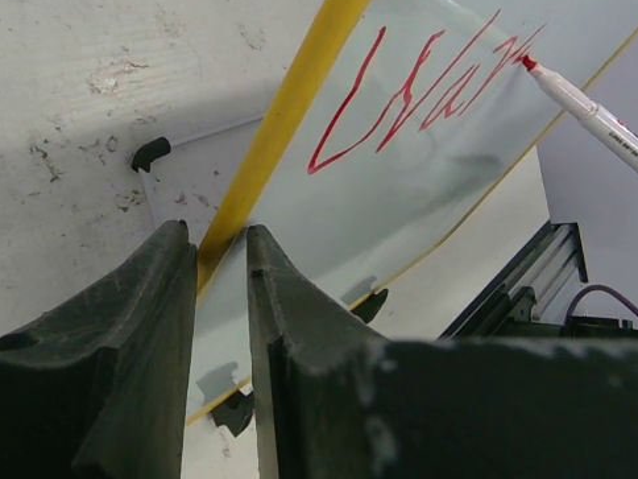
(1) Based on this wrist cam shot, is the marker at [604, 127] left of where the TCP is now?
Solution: No.
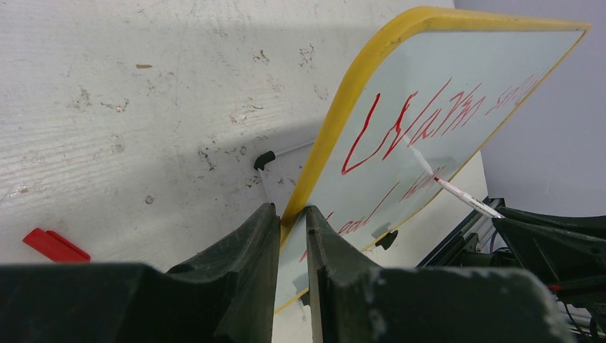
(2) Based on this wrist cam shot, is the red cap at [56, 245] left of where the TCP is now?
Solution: Yes.
